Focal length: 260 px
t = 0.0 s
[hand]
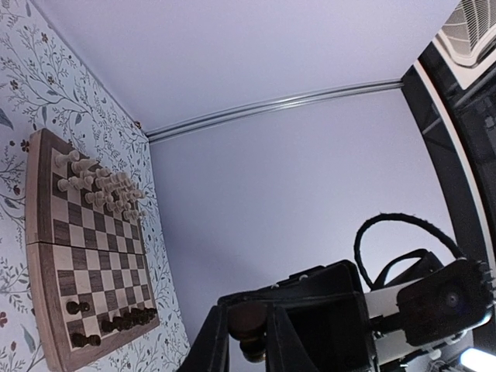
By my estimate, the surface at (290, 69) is 696 millimetres from the camera.
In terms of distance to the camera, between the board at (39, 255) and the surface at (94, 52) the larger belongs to the surface at (94, 52).
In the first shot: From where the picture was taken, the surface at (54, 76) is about 319 millimetres away.
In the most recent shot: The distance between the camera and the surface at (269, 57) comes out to 626 millimetres.
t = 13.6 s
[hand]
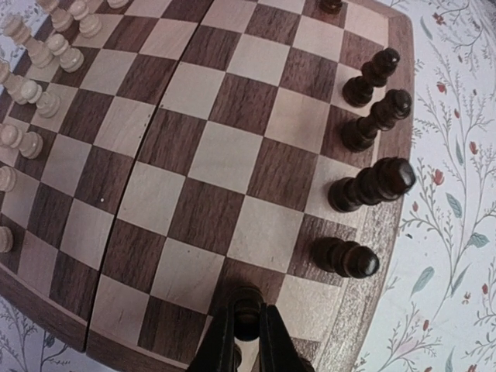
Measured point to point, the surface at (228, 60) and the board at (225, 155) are 56 millimetres apart.
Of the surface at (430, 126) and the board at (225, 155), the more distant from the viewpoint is the surface at (430, 126).
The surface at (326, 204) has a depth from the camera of 126 millimetres.
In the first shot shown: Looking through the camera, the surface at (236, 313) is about 84 millimetres away.
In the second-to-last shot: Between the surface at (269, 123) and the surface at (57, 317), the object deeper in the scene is the surface at (269, 123).
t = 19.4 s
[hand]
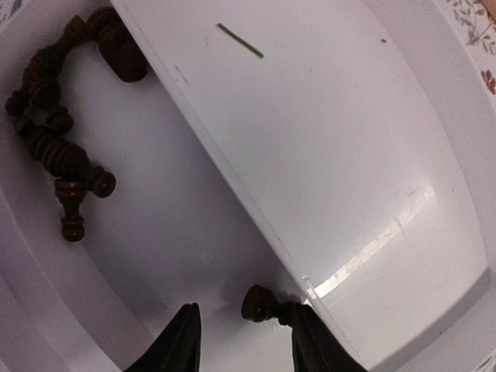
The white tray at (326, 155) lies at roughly 104 millimetres from the camera.
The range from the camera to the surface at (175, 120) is 102 millimetres.
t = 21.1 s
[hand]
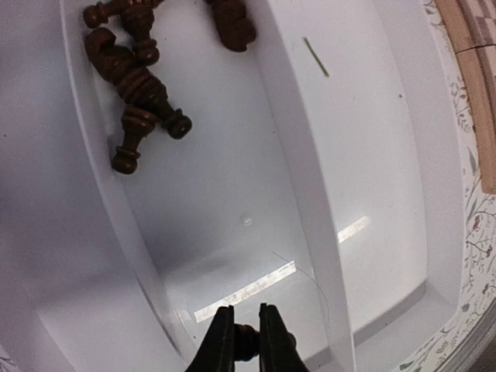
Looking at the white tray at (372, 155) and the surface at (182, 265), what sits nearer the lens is the surface at (182, 265).
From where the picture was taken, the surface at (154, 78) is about 100 millimetres away.
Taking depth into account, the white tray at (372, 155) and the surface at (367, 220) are 40 millimetres apart.
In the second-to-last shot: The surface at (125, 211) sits 105 millimetres from the camera.
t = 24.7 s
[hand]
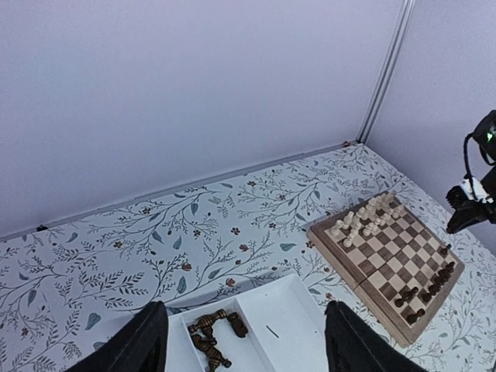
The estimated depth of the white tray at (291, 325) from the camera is 348 millimetres.
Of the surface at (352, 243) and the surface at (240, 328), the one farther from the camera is the surface at (352, 243).
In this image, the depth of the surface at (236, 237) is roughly 469 millimetres.
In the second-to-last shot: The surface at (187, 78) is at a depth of 113 millimetres.
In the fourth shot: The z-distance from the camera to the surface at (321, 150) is 134 millimetres.
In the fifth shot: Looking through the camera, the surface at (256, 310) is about 361 millimetres away.
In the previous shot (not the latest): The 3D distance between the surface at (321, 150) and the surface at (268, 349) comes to 101 millimetres.
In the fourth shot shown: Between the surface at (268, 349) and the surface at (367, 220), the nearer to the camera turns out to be the surface at (268, 349).
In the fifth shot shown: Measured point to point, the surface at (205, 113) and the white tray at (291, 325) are 401 millimetres apart.
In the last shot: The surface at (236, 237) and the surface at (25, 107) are 419 millimetres apart.
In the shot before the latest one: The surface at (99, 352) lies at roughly 111 millimetres from the camera.
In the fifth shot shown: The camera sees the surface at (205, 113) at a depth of 495 millimetres.
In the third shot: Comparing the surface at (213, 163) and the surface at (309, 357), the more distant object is the surface at (213, 163).
